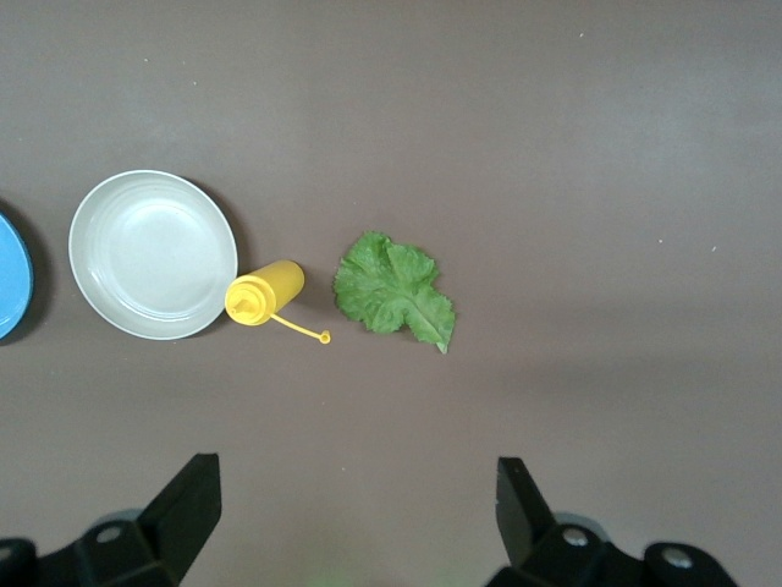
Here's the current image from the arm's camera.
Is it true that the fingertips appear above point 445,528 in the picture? yes
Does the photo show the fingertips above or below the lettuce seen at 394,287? below
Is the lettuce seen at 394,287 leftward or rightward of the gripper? right
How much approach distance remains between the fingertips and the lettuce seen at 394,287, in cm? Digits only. 40.4
